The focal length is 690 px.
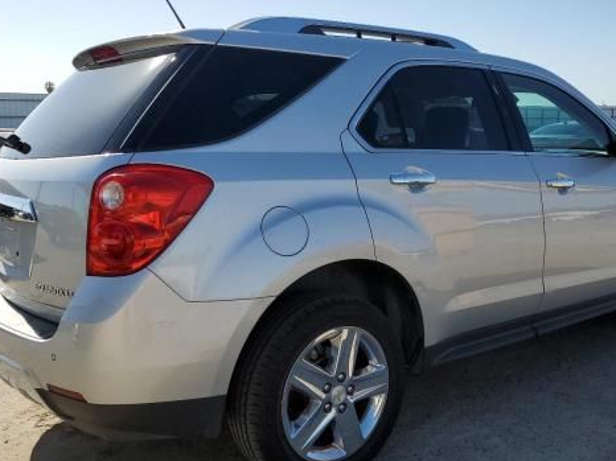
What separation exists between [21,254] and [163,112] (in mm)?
796

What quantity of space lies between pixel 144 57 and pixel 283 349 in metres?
1.26

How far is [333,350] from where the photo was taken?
8.97 ft

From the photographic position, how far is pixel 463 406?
3.53m

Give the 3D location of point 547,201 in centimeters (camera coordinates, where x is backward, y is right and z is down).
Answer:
(-354, 125, -15)

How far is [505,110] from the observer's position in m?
3.59

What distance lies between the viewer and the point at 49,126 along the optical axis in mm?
2941

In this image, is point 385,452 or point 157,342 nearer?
point 157,342

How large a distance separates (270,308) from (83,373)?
0.68 meters

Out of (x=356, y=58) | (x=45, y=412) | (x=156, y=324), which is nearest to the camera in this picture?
(x=156, y=324)

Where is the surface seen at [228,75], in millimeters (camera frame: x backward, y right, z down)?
(-2651, -300, -583)

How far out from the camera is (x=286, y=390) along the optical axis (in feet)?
8.40

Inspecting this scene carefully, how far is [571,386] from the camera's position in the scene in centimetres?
375

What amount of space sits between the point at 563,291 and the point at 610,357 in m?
0.83

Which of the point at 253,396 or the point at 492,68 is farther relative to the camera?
the point at 492,68

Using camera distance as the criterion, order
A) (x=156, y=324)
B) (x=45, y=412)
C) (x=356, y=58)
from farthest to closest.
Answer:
1. (x=45, y=412)
2. (x=356, y=58)
3. (x=156, y=324)

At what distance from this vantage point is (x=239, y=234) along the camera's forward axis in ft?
7.93

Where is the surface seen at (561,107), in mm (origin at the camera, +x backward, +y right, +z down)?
(-4033, 1497, -727)

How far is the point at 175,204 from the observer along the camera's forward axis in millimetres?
2336

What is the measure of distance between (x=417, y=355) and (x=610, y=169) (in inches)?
71.3

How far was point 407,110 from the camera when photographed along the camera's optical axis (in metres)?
3.15

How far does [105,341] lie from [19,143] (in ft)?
3.91

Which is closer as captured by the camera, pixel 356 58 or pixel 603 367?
pixel 356 58
